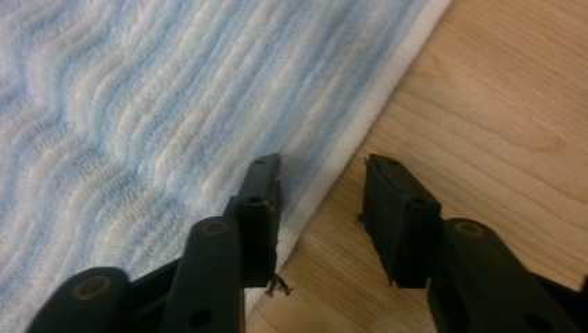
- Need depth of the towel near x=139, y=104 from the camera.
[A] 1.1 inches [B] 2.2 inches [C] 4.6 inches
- C
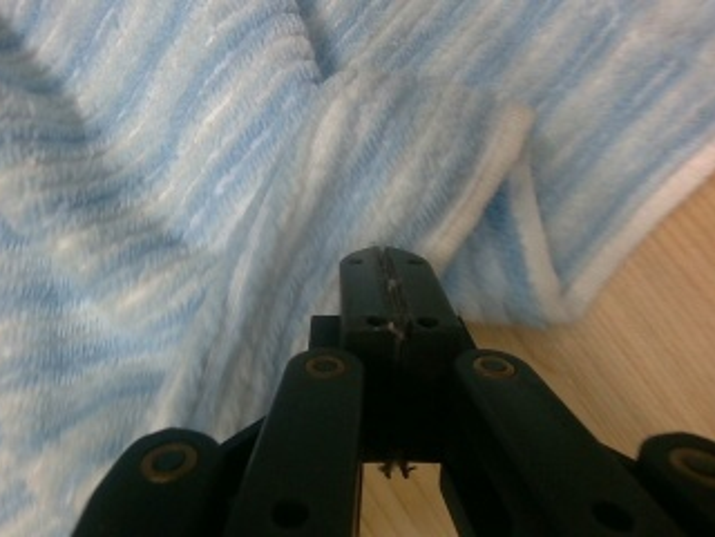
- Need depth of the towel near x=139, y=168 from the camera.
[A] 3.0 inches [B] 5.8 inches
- B
